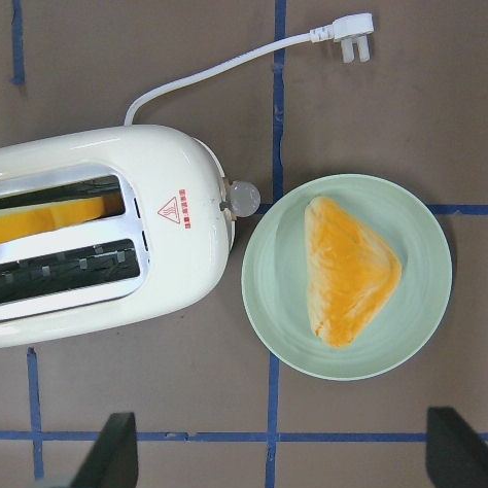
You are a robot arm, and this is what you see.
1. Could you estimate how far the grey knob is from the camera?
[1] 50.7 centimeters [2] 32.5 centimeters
2
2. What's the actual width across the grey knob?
2.2 centimeters
